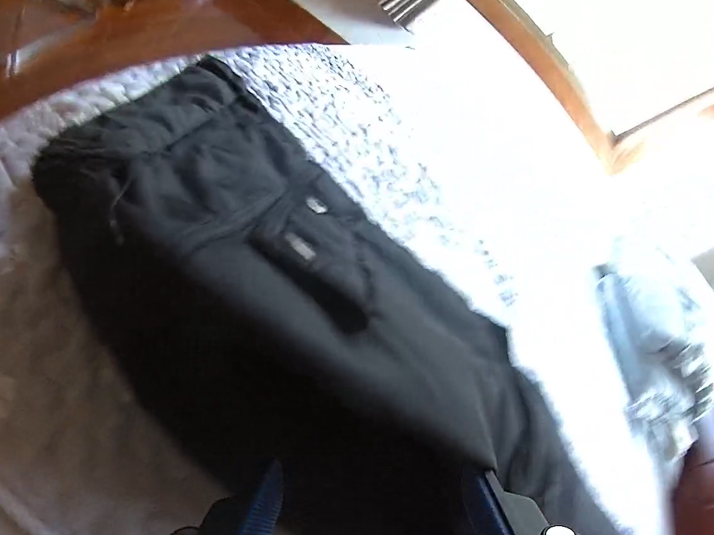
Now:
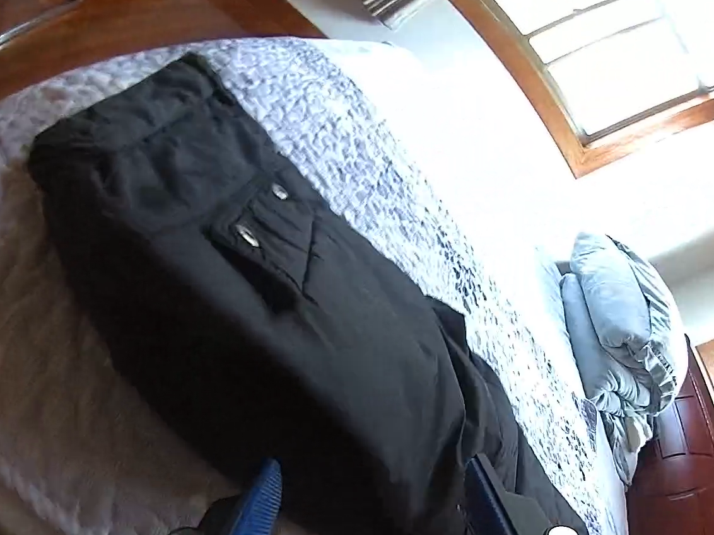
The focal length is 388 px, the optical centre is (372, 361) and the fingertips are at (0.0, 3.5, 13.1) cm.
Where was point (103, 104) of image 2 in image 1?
[116, 111]
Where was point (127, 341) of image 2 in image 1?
[152, 372]
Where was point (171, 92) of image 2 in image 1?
[190, 98]
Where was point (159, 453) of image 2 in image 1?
[188, 493]
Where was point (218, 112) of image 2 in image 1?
[243, 118]
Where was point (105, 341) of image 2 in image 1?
[126, 374]
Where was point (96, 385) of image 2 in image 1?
[117, 421]
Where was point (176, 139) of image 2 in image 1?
[200, 147]
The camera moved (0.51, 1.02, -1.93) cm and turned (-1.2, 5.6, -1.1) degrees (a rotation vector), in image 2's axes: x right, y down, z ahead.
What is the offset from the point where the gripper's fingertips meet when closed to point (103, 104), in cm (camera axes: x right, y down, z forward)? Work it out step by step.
In image 1: (116, 111)
Lens distortion: too large to triangulate
Depth by eye ≈ 12.4 cm
Right of the camera ≈ -13.2 cm
Down from the camera ≈ -12.7 cm
Offset = (right, down, depth) − fingertips = (-13.2, -12.7, 12.4) − (0.0, 3.5, 13.1) = (-13.2, -16.2, -0.7) cm
If I closed now, would that point be between the fingertips? no
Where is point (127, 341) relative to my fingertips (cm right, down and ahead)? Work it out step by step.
In image 1: (152, 372)
Lens distortion: too large to triangulate
Depth by eye ≈ 15.4 cm
Right of the camera ≈ -11.4 cm
Down from the camera ≈ -0.9 cm
Offset = (right, down, depth) − fingertips = (-11.4, -0.9, 15.4) − (0.0, 3.5, 13.1) = (-11.4, -4.4, 2.3) cm
If I closed now, would that point be between the fingertips? no
